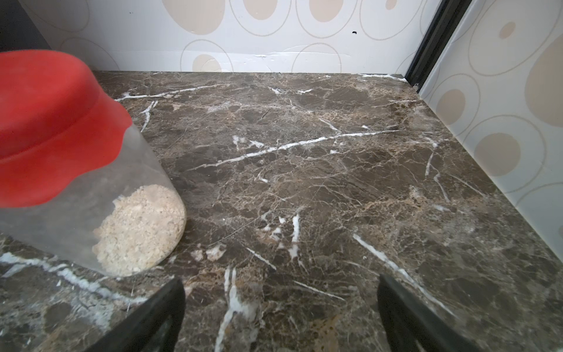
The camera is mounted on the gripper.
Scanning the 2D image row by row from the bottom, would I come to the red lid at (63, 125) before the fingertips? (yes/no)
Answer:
No.
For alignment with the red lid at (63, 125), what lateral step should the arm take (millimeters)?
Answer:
83 mm to the left, more or less.
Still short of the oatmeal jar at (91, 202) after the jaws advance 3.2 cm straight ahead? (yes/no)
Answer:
No.
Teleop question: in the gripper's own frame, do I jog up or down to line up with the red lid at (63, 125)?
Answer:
Shift up.
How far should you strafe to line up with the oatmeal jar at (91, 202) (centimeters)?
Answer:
My estimate is 8.9 cm to the left.
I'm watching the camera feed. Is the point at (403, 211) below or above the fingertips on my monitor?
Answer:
The point at (403, 211) appears above the fingertips in the photo.
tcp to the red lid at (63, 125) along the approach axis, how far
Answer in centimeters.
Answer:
The red lid at (63, 125) is 1.1 cm ahead.
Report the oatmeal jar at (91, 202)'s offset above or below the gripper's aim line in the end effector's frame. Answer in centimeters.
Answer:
The gripper should go 3.6 cm up.
